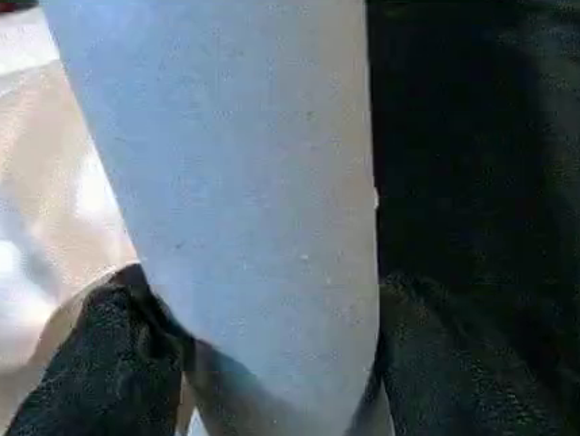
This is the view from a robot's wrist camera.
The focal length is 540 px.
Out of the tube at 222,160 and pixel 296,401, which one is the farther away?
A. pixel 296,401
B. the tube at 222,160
A. pixel 296,401
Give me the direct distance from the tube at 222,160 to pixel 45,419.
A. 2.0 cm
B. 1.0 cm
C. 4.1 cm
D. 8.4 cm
C. 4.1 cm
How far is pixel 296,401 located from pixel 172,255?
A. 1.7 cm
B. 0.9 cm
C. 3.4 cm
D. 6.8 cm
C. 3.4 cm
